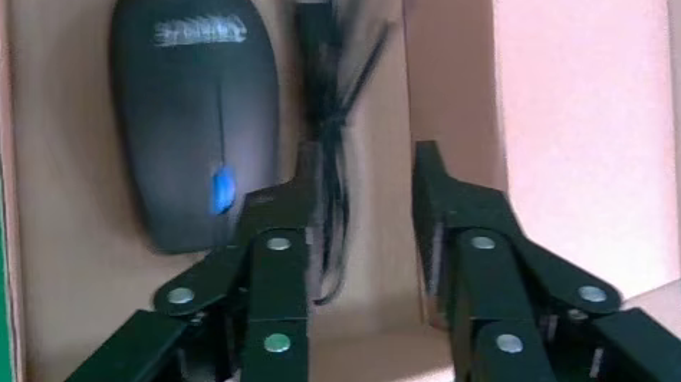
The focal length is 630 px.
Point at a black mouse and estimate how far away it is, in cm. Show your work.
Position in the image: (193, 59)
Opposite edges: (116, 112), (278, 89)
Size in the image = sqrt((278 - 116)^2 + (112 - 89)^2) = 164 px
True size: about 5.8 cm
Distance from the camera = focal length * true size / size in the image = 630 * 5.8 / 164 = 22.3 cm
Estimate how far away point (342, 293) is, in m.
0.27
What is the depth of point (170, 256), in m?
0.24
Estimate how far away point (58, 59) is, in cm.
22.1
